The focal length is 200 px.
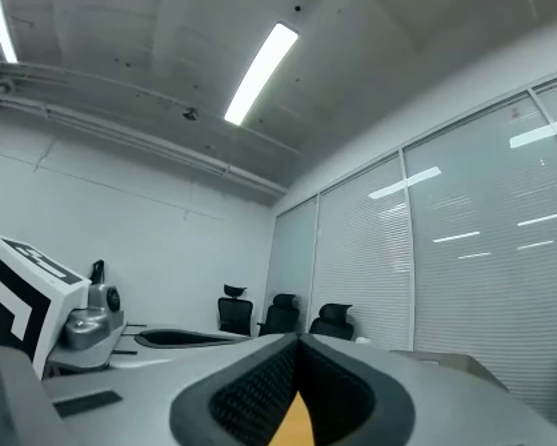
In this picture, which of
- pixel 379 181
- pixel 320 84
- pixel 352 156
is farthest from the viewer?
pixel 320 84

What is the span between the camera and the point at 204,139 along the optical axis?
303.5cm

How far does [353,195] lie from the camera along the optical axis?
1841 mm

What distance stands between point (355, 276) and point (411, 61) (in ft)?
7.448

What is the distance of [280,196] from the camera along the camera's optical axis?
334.5 cm

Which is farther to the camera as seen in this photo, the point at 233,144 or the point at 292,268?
the point at 233,144

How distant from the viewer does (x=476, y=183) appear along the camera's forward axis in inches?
34.06

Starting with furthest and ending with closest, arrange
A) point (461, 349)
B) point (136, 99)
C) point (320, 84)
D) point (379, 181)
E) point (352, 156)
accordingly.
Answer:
point (136, 99) > point (320, 84) > point (352, 156) > point (379, 181) > point (461, 349)

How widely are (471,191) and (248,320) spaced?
279.9cm

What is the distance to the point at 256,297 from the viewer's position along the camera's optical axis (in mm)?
2913

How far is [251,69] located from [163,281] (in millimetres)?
2587

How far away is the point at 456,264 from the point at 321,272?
1.228 meters

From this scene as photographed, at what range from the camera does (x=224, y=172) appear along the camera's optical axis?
2823 mm

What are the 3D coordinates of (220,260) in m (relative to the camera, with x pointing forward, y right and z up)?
(2.871, -0.848, -0.533)

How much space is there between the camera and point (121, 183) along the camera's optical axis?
253.2 cm

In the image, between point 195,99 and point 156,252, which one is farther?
point 195,99

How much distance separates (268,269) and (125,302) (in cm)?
199.3

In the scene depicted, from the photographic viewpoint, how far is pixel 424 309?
959mm

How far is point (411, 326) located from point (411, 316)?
0.067 metres

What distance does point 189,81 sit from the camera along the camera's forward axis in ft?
8.440

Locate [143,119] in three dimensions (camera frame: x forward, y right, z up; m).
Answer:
(2.952, -2.299, 1.755)

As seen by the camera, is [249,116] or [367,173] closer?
[367,173]

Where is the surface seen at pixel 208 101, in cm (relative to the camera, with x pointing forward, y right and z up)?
(289.0, -112.0, 189.1)
